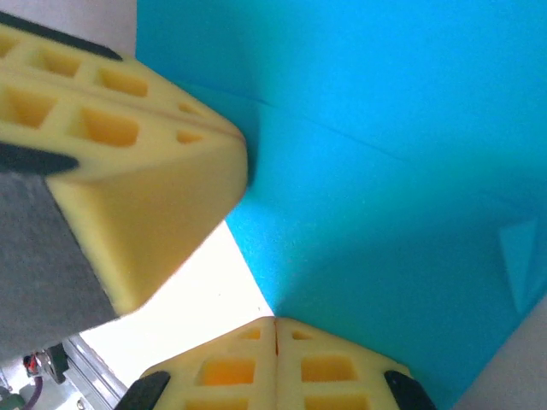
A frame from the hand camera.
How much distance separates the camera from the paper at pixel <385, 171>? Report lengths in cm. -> 6.0cm
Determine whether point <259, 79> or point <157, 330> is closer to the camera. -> Point <259, 79>
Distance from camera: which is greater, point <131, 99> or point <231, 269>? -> Point <231, 269>
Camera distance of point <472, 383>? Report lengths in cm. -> 6.3cm
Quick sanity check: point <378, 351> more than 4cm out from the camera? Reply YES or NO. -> YES
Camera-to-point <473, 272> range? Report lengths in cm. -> 5.6cm
